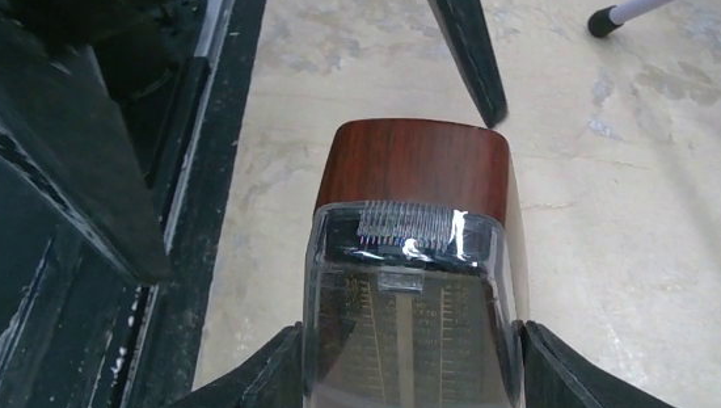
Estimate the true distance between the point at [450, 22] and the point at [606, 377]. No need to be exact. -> Straight line: 77mm.
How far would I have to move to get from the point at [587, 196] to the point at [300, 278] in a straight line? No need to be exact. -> roughly 181mm
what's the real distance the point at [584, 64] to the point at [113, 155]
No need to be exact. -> Roughly 356mm.
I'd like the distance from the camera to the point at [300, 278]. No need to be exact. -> 333mm or so.
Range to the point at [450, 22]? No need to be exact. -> Roughly 120mm.
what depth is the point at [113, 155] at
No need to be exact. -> It's about 154mm away.
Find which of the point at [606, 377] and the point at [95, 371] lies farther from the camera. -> The farther one is the point at [95, 371].
